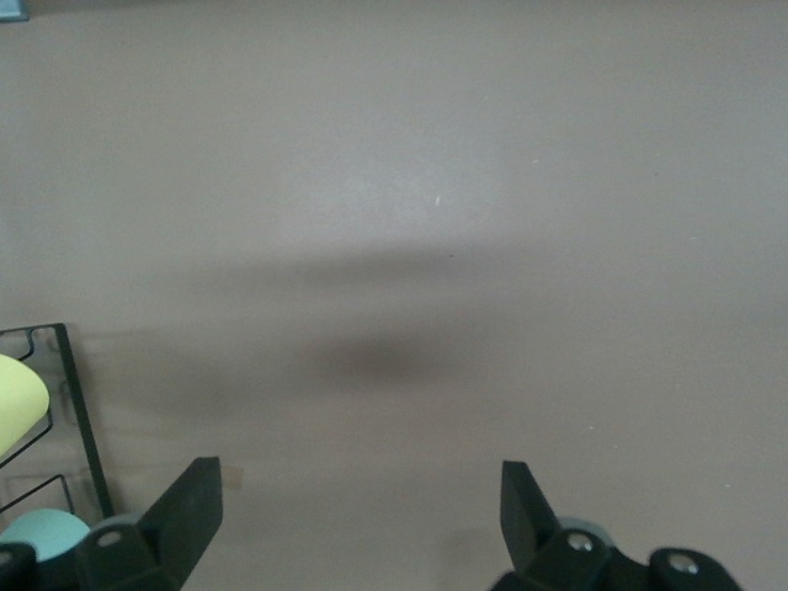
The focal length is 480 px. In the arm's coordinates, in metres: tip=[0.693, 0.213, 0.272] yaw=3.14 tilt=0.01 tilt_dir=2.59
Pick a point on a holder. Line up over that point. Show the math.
Holder: at (75, 406)
Spot straight below the gripper: (381, 326)
Gap right in the picture ~ -0.289 m
Gap up in the picture ~ -0.072 m
Picture right, in the arm's axes = (cos(yaw), sin(yaw)) = (cos(3.14), sin(3.14)) = (-1.000, 0.002)
Picture up, in the arm's axes = (-sin(yaw), cos(yaw)) = (-0.002, -1.000)
Move = gap right * picture right + gap up * picture up = -0.289 * (-1.000, 0.002) + (-0.072) * (-0.002, -1.000) = (0.289, 0.071) m
Target = tip + move = (0.693, 0.213) + (0.289, 0.071) = (0.982, 0.284) m
Length of the move = sqrt(0.289**2 + 0.071**2) = 0.298 m
Lined up before the move (within 0.02 m)? 0.298 >= 0.02, so no
